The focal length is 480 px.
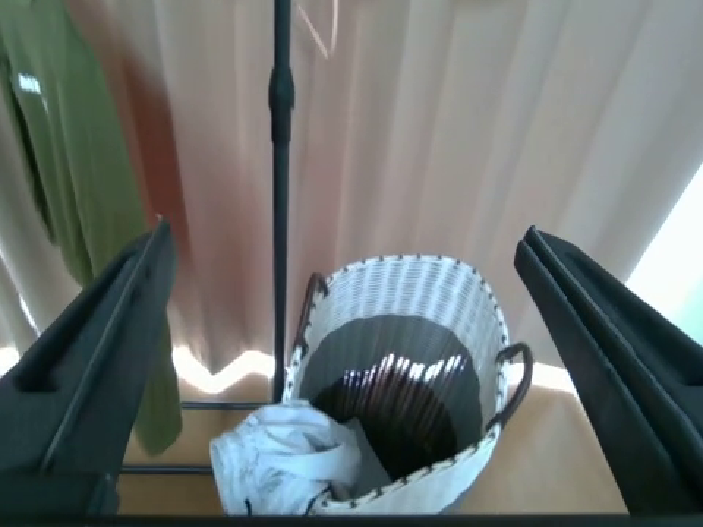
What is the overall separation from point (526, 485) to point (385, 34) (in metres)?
0.94

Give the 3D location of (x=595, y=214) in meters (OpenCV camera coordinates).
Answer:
(0.526, -0.106, 1.070)

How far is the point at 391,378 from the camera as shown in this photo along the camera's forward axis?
40.31 inches

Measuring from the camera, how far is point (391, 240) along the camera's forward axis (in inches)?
38.25

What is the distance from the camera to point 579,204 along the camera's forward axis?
3.507 ft

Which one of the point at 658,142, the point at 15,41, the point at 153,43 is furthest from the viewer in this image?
the point at 658,142

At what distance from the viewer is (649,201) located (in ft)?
3.28

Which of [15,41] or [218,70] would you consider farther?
[218,70]

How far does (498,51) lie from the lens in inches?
33.87

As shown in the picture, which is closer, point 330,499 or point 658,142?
point 330,499

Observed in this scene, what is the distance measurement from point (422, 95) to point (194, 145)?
16.45 inches

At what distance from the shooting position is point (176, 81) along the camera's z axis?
0.73 metres

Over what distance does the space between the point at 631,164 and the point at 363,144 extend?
1.741 feet

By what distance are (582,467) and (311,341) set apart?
729 millimetres

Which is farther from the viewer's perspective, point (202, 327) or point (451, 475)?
point (202, 327)

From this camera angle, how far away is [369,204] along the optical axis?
3.242 feet

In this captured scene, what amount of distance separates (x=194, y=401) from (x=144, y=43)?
730mm

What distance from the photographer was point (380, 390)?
103.0cm

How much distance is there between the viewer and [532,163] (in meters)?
1.02

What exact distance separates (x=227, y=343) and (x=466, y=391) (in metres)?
0.56

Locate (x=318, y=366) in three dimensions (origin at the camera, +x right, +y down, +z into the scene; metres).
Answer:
(-0.062, 0.193, 0.883)

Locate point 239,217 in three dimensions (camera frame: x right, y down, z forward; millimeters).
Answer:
(-218, -89, 915)

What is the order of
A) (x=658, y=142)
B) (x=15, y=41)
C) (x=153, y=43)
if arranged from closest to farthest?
(x=15, y=41), (x=153, y=43), (x=658, y=142)
